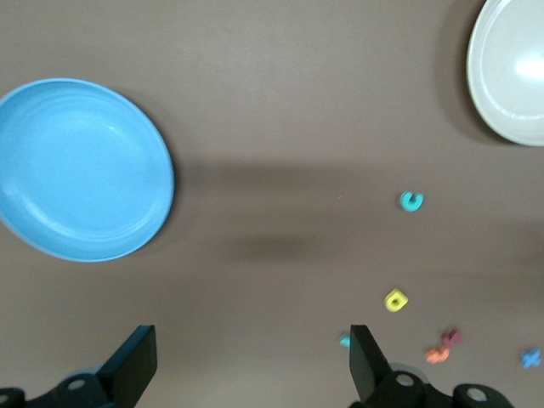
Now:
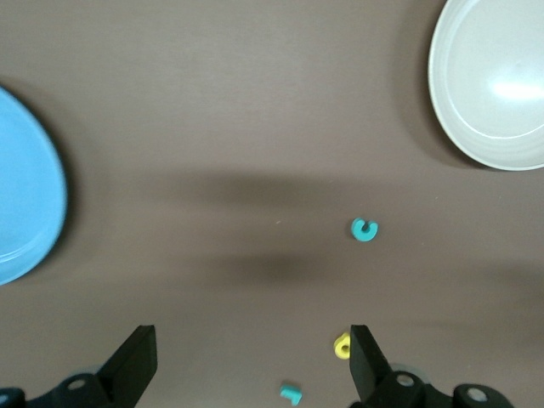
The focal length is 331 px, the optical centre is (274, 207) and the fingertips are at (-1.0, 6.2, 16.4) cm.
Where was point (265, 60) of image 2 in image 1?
[329, 63]
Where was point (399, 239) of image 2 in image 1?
[440, 207]
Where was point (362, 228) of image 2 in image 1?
[409, 200]
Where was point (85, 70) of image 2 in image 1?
[183, 79]
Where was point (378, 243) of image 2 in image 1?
[423, 212]
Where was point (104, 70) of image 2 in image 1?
[199, 78]
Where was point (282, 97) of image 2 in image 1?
[342, 93]
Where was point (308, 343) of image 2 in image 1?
[363, 299]
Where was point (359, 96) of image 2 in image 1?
[407, 88]
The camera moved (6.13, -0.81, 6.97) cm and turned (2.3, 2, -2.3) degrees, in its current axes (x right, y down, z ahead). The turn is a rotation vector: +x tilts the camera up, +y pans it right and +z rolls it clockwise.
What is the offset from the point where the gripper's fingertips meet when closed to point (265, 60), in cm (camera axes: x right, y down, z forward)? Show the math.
Same point in image 1: (329, 63)
Lens distortion: small
Without the rotation = (329, 63) rotated by (-2.3, -2, 2.3) degrees = (322, 81)
Parallax in x = 322 - 265 = 57 px
Pixels from centre = 322 - 274 = 48 px
Depth = (focal length * move right - pixels from centre * move ahead) / parallax = (331 * 6.13 - 48 * 6.97) / 57 = (2029.03 - 334.56) / 57 = 1694.47 / 57 = 29.7 cm
Right of the camera = (x - centre x) * depth / focal length = (265 - 274) * 29.7 / 331 = -0.8 cm
Down from the camera = (y - centre y) * depth / focal length = (60 - 207) * 29.7 / 331 = -13.2 cm
Offset = (right, down, depth) - fingertips = (-0.8, -13.2, 29.7) - (-1.0, 6.2, 16.4) = (0.2, -19.4, 13.3) cm
Would the fingertips close on that exact spot? no
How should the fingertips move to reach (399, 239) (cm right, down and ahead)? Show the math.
Same point in image 1: (440, 207)
Lens distortion: small
Without the rotation = (440, 207) rotated by (-2.3, -2, 2.3) degrees = (426, 227)
Parallax in x = 426 - 399 = 27 px
Pixels from centre = 426 - 274 = 152 px
Depth = (focal length * move right - pixels from centre * move ahead) / parallax = (331 * 6.13 - 152 * 6.97) / 27 = (2029.03 - 1059.44) / 27 = 969.59 / 27 = 35.9 cm
Right of the camera = (x - centre x) * depth / focal length = (399 - 274) * 35.9 / 331 = 13.6 cm
Down from the camera = (y - centre y) * depth / focal length = (239 - 207) * 35.9 / 331 = 3.5 cm
Offset = (right, down, depth) - fingertips = (13.6, 3.5, 35.9) - (-1.0, 6.2, 16.4) = (14.6, -2.7, 19.5) cm
Would the fingertips close on that exact spot? no
